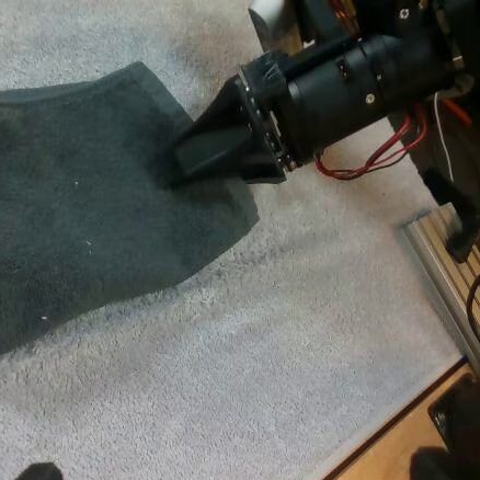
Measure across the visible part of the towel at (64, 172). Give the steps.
Real size ≈ 13.3 cm
Edge pixels: (31, 89), (116, 301)
Apparent size = sqrt((116 - 31)^2 + (301 - 89)^2) = 228 px
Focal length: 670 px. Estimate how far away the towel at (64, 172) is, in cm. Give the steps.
Depth = focal length * real size / apparent size = 670 * 13.3 / 228 = 39.1 cm
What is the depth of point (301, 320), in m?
0.475
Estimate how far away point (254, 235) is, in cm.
47.8
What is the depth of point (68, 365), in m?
0.357
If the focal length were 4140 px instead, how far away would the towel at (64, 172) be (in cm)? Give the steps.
Depth = focal length * real size / apparent size = 4140 * 13.3 / 228 = 241.5 cm
